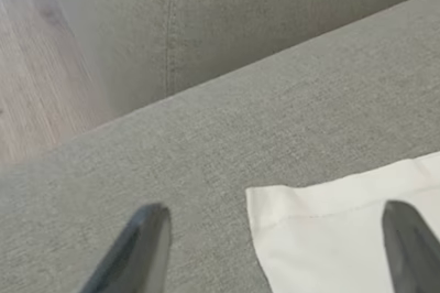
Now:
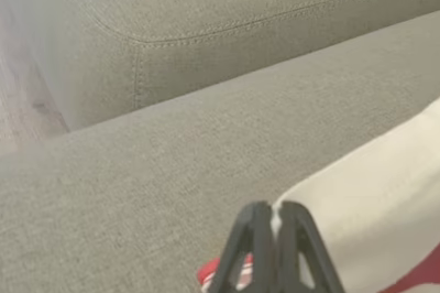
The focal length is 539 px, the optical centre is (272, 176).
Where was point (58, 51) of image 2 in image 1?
out of view
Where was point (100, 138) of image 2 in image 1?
[136, 162]
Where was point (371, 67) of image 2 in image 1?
out of view
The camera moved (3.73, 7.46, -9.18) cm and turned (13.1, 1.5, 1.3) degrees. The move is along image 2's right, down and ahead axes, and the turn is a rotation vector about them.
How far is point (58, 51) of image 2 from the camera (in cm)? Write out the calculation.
In image 1: out of view, so can't triangulate
Depth by eye ≈ 57.5 cm
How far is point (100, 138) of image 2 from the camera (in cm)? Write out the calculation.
In image 1: (136, 162)
Lens distortion: small
With the camera's turn undone = (136, 162) rotated by (-13.1, -1.5, -1.3) degrees = (119, 290)
Disparity in y = 290 - 138 = 152 px
Pixels from centre = 290 - 176 = 114 px
Depth = (focal length · move down - pixels from centre · move ahead) / disparity = (539 · 7.46 - 114 · (-9.18)) / 152 = (4020.94 - (-1046.52)) / 152 = 5067.46 / 152 = 33.3 cm
